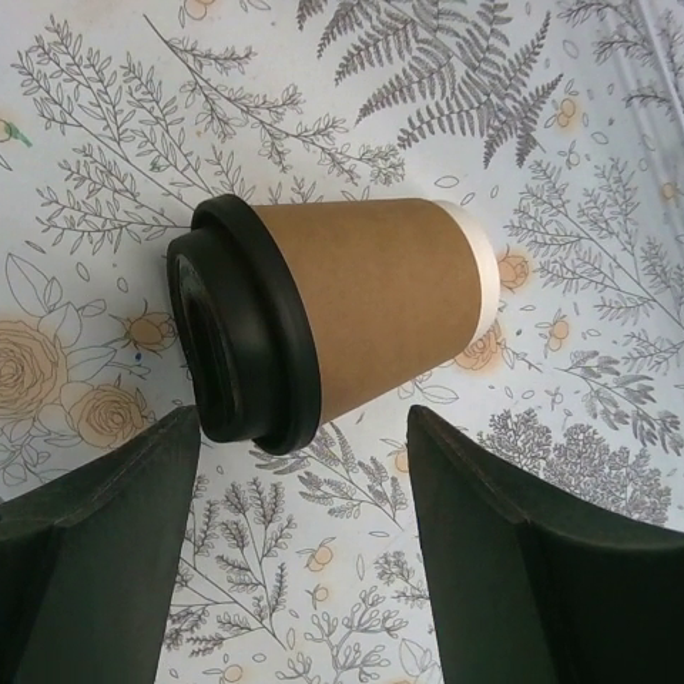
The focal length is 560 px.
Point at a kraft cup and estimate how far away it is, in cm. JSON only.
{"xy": [314, 307], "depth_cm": 16.1}
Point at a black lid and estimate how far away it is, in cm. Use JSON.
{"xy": [235, 298], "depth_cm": 15.9}
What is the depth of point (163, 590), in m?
0.115
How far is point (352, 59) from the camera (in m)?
0.235
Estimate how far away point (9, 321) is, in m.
0.211
